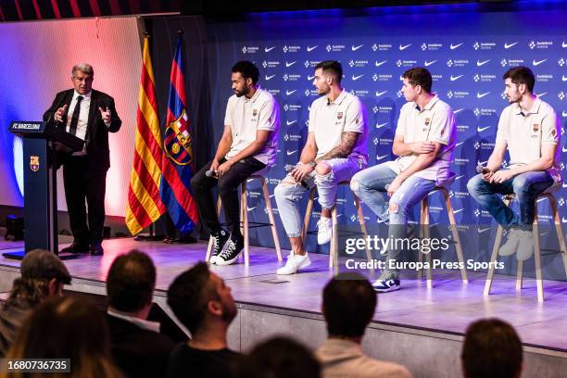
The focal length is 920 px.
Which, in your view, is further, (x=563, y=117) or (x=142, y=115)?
(x=142, y=115)

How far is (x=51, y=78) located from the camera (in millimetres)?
9047

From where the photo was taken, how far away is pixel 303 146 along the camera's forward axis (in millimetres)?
7480

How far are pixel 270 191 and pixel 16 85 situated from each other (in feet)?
10.5

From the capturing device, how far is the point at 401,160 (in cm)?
609

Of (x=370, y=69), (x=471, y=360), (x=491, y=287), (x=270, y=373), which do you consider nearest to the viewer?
(x=270, y=373)

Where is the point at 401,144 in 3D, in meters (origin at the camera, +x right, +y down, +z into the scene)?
(0.78, -0.30, 6.06)

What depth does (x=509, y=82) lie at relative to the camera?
5.62 m

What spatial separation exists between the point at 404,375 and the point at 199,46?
590cm

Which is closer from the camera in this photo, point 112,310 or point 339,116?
point 112,310

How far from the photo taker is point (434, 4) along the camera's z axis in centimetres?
646

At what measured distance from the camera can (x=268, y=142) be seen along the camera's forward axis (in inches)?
267

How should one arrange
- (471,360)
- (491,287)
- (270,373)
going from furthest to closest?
(491,287), (471,360), (270,373)

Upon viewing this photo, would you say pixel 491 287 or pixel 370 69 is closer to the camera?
pixel 491 287

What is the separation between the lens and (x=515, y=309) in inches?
205

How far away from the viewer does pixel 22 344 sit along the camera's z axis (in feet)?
6.82

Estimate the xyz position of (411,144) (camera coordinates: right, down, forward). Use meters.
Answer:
(0.84, -0.29, 5.96)

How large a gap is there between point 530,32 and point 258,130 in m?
2.02

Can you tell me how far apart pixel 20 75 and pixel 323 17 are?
11.9 feet

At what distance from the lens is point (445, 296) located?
221 inches

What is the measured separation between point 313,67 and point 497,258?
2141mm

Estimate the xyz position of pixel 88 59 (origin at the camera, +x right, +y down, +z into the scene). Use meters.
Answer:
(-1.86, -1.23, 8.72)

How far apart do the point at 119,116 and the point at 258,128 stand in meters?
2.25
